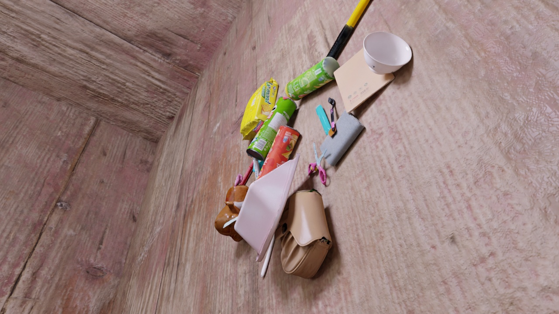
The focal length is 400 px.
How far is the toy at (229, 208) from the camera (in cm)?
132.3
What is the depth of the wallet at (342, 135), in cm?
104.5
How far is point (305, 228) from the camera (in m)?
0.904
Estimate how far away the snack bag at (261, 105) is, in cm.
162.2
